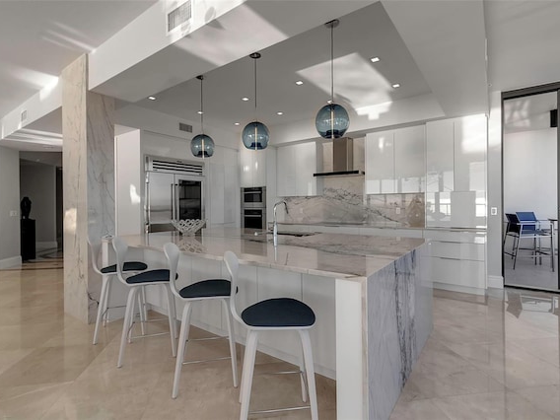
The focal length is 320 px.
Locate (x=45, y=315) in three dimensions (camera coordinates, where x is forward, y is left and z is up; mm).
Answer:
(3547, 2620, -1185)

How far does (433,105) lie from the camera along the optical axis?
4468mm

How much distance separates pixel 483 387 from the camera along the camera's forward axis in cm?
209

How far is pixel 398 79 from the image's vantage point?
13.2ft

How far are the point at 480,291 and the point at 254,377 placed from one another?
3469mm

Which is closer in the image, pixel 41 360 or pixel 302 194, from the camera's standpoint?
pixel 41 360

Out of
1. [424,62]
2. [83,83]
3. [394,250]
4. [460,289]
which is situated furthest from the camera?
[460,289]

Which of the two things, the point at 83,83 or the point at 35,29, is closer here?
the point at 35,29

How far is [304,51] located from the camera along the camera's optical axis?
3.24 m

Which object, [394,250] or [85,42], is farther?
[85,42]

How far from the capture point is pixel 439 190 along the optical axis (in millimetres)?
4617

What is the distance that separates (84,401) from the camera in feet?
6.51

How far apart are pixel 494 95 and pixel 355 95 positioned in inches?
75.1

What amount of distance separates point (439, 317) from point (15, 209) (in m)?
7.98

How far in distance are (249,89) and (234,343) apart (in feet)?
10.8

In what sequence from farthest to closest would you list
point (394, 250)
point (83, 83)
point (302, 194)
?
point (302, 194)
point (83, 83)
point (394, 250)

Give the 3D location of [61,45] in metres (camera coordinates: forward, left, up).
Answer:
(3.15, 2.17, 1.63)

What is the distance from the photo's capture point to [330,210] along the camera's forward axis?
6.26 metres

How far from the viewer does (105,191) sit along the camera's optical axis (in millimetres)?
3586

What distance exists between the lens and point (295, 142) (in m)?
6.14

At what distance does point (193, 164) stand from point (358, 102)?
3059mm

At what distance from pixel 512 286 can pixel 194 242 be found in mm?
4502

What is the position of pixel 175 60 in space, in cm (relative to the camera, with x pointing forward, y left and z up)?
(269, 89, 127)
